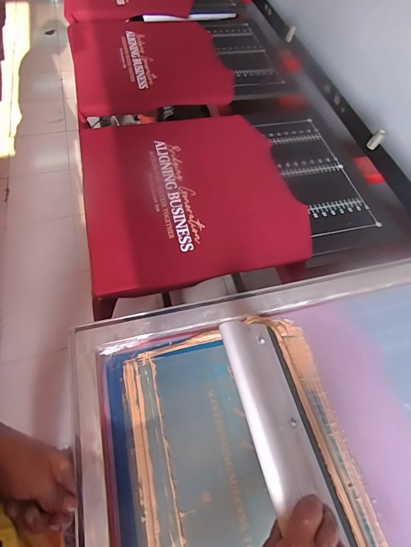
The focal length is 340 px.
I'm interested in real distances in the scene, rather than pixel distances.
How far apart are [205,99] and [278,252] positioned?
0.460m

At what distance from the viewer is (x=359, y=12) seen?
79.1cm

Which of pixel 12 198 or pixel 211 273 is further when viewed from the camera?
pixel 12 198

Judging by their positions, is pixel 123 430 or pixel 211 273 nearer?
pixel 123 430

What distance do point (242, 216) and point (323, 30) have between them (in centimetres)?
69.8

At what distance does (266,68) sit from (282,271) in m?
0.607

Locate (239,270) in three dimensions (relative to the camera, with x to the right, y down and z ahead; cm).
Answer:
(5.9, -1.3, 62.8)

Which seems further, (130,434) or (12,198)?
(12,198)

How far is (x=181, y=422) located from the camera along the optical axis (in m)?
0.516

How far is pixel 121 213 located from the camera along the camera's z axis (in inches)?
25.62

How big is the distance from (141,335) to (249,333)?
0.156 m

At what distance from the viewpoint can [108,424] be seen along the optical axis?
49.6 cm

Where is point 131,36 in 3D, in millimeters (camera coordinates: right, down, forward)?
(-215, -688, 866)

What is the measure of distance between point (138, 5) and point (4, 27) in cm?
157.0

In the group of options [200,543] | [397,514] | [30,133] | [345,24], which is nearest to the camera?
[200,543]

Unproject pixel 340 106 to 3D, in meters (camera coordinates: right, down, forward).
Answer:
(0.346, -0.432, 0.828)

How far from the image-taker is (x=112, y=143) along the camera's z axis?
722 mm

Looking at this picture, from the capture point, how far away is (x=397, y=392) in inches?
22.39

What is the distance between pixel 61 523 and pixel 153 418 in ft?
0.461

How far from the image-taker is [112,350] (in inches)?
21.09

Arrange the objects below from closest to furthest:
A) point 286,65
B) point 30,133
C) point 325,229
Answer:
point 325,229
point 286,65
point 30,133

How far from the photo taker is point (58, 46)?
1889mm

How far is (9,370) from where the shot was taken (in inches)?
48.63
